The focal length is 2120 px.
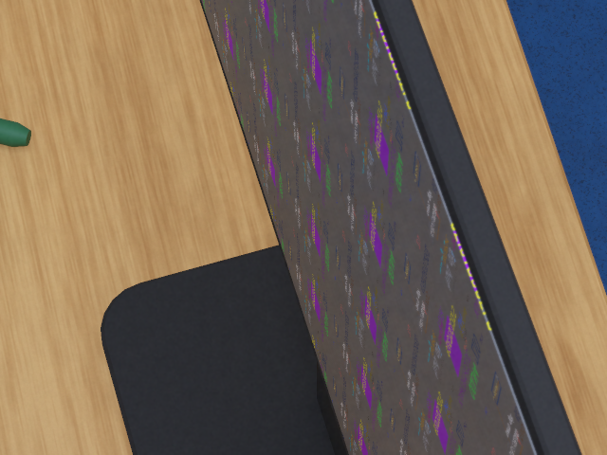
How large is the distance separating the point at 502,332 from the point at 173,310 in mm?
551

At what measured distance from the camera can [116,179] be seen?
106.5cm

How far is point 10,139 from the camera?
1.064m

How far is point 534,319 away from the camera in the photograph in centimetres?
103.2

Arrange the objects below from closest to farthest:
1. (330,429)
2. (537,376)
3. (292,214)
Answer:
(537,376)
(292,214)
(330,429)

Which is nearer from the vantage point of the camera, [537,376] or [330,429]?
[537,376]

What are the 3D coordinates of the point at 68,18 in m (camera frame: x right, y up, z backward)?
(-0.122, 0.109, -1.105)

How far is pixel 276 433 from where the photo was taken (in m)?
0.997

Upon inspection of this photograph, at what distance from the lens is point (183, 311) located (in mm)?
1024

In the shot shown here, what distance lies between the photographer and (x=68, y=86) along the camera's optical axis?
1088mm

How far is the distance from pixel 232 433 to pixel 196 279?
0.268 feet

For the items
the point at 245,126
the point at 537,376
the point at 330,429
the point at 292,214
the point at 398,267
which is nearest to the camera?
the point at 537,376

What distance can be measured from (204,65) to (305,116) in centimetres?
39.6

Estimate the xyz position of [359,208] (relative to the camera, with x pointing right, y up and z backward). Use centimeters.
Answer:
(1.7, 0.6, -64.0)

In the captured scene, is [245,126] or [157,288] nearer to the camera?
[245,126]

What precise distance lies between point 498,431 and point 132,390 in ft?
1.666

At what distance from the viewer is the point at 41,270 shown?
1.044 meters

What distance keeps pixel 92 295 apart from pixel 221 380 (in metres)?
0.081

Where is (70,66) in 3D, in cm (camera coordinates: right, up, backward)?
(-12.0, 8.3, -109.3)

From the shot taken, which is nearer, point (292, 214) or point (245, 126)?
point (292, 214)

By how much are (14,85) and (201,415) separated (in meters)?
0.209

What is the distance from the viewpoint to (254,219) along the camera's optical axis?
3.463 ft

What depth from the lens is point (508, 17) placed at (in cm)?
110.4
